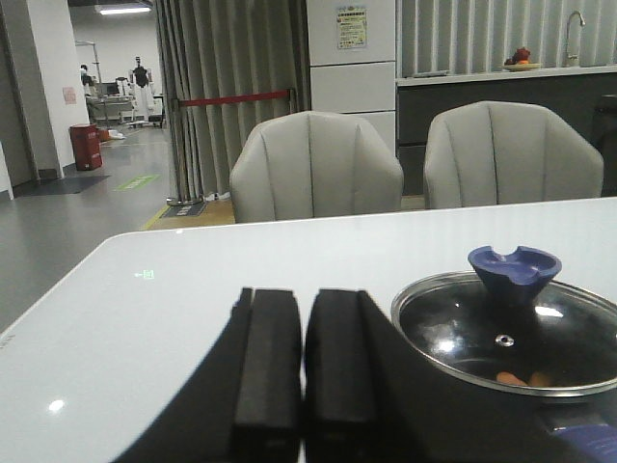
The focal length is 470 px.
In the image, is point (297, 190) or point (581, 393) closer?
point (581, 393)

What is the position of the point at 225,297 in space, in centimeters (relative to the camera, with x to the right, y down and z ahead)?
(-11.1, 11.6, 62.6)

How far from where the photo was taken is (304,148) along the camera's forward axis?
55.77 inches

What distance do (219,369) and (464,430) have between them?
0.041 meters

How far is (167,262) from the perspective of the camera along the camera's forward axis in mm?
746

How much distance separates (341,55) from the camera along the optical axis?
315.1cm

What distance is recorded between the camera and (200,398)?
2.96 inches

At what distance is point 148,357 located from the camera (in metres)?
0.499

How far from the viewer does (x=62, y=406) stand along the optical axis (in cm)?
43.0

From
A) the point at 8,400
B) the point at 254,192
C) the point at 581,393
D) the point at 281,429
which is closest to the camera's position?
the point at 281,429

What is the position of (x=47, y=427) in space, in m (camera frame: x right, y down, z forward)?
(-0.223, 0.185, 0.405)

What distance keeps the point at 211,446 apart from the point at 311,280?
60.2 cm

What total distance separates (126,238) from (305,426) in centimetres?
86.2

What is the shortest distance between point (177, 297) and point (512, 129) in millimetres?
1121

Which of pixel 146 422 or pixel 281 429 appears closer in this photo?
pixel 281 429

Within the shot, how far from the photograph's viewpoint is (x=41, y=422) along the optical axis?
0.412m

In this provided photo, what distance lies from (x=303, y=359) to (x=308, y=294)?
0.521m

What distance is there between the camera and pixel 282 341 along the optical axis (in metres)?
0.093

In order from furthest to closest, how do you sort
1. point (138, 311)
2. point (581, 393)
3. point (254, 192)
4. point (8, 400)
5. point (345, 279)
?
1. point (254, 192)
2. point (345, 279)
3. point (138, 311)
4. point (8, 400)
5. point (581, 393)

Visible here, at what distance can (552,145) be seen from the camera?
1.327 metres

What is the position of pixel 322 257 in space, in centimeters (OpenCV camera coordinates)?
(2.1, 7.4, 74.2)

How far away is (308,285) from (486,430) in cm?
58.2

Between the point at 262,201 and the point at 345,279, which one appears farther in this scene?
the point at 262,201
